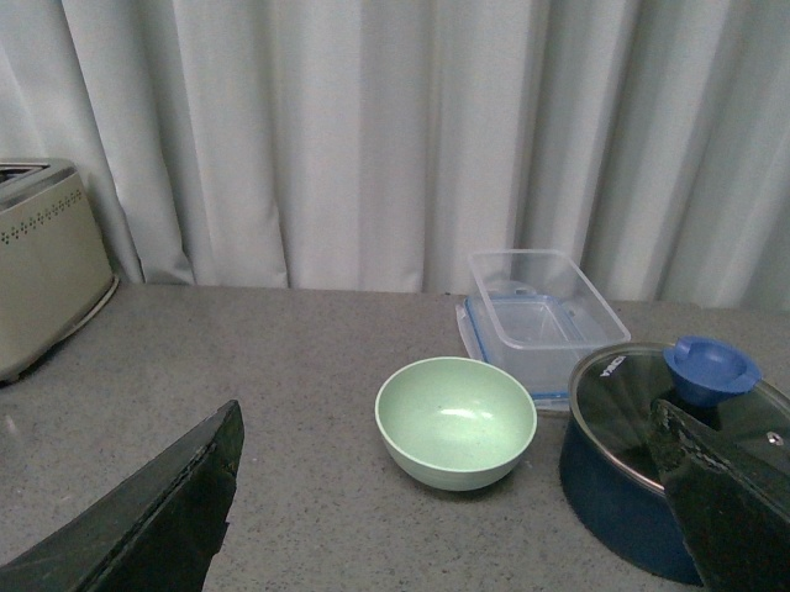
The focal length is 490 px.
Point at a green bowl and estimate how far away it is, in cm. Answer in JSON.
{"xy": [457, 419], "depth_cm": 47.3}
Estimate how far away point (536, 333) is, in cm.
62.3
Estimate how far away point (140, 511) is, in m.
0.07
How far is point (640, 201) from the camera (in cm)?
64.2
